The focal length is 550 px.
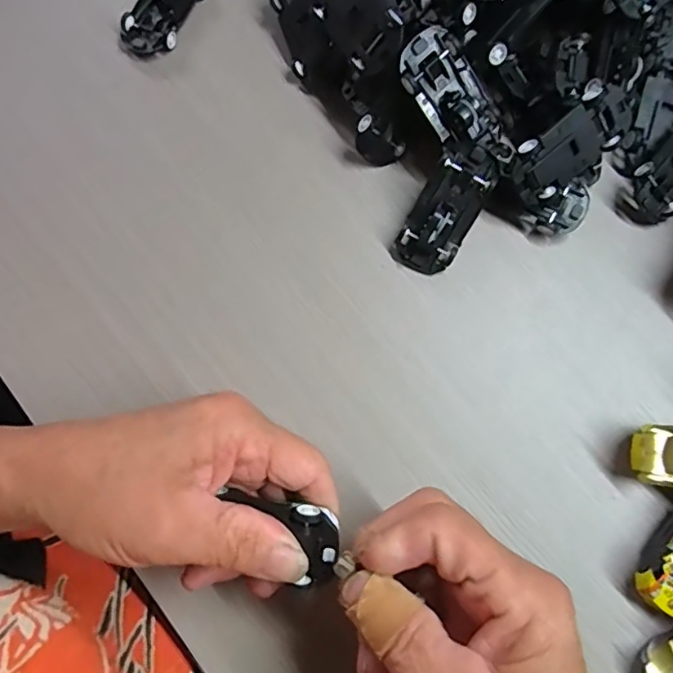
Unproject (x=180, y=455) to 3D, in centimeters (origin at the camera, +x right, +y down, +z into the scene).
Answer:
(-5.5, 4.2, 19.5)

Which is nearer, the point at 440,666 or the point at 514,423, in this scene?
the point at 440,666

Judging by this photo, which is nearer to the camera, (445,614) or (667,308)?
(445,614)

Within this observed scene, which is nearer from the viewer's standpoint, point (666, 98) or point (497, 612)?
point (497, 612)

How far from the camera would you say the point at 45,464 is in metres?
0.192

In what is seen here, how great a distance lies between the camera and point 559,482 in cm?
26.3

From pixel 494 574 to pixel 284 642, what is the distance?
123 mm

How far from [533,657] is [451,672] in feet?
0.082

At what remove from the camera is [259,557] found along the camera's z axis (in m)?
0.202

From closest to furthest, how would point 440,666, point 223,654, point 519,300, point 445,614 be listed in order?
point 440,666 < point 445,614 < point 223,654 < point 519,300

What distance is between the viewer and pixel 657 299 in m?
0.283

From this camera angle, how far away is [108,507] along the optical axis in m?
0.185

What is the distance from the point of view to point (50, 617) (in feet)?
0.671

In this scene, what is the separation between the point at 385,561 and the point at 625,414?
152mm

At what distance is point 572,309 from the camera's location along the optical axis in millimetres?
281

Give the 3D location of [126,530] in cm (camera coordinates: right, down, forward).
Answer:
(-6.9, 6.4, 18.3)

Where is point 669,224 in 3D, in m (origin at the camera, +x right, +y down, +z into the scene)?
(0.174, -0.059, 0.290)

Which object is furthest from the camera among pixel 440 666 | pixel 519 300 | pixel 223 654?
pixel 519 300

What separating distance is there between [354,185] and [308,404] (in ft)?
0.387

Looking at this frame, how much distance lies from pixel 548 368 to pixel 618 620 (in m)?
0.117

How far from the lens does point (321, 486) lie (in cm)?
21.9

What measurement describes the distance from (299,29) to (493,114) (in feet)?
0.375

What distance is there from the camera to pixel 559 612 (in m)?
0.172
